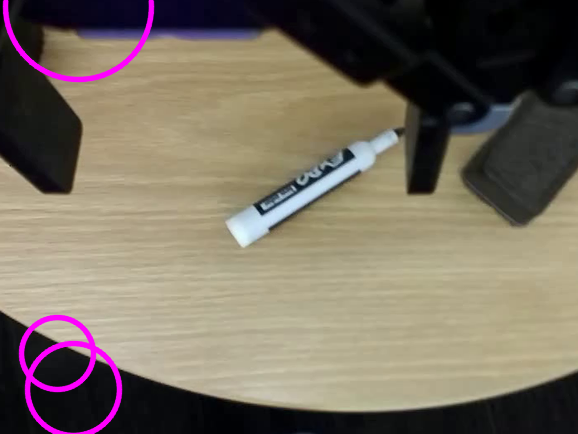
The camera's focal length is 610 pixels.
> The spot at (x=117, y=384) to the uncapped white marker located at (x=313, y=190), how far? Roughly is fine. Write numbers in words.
Thirty-three inches.
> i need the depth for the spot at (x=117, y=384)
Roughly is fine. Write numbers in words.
Forty-two inches.
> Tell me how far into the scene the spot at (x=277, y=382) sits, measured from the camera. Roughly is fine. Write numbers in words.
Thirteen inches.
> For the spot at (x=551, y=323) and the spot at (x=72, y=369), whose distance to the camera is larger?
The spot at (x=72, y=369).
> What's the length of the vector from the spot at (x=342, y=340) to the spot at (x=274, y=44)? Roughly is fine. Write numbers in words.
Seven inches.
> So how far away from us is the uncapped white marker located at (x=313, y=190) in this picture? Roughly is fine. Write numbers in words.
Thirteen inches.
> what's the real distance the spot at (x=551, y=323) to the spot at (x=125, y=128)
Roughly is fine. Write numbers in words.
Eleven inches.
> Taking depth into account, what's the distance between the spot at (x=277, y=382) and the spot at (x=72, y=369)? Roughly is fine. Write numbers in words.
Thirty-two inches.
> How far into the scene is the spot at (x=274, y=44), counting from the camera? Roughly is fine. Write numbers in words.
Fifteen inches.
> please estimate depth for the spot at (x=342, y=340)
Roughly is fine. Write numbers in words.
Thirteen inches.
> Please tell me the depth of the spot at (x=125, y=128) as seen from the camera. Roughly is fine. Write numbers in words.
Fourteen inches.
